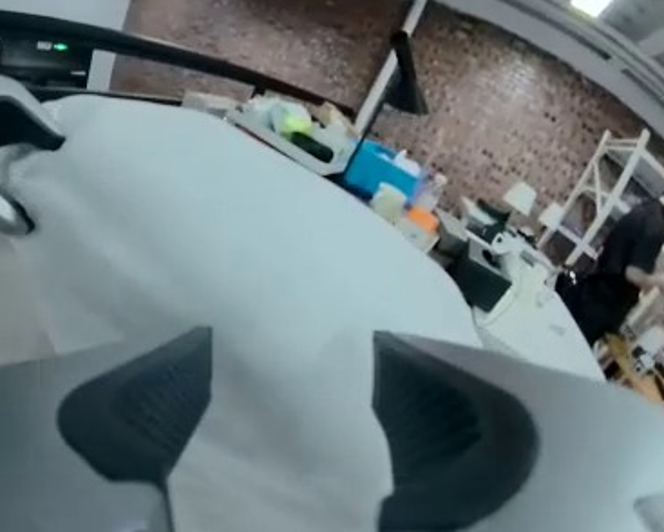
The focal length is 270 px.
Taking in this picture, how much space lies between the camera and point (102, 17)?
104.39 inches

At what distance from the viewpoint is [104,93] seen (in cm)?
60.4

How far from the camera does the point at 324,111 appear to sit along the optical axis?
103.4cm

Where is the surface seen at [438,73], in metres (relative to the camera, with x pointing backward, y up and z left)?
(-2.158, 1.775, -1.102)

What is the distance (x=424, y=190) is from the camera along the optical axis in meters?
0.960

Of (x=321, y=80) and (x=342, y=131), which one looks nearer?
(x=342, y=131)

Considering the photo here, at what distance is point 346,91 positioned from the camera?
2522 millimetres

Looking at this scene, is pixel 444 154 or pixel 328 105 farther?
pixel 444 154

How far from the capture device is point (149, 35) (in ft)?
10.128

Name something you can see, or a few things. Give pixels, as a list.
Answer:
- cloth (250, 274)

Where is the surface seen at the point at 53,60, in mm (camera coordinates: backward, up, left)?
(-2520, 3592, 5213)

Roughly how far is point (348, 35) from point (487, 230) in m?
2.417

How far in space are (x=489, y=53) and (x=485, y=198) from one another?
138.0 centimetres

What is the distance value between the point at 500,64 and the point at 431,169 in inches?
47.95

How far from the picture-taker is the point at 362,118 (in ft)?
8.060

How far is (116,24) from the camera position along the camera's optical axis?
3.013 meters

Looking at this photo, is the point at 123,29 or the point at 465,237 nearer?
the point at 465,237

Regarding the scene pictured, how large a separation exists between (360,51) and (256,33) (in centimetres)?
148.0
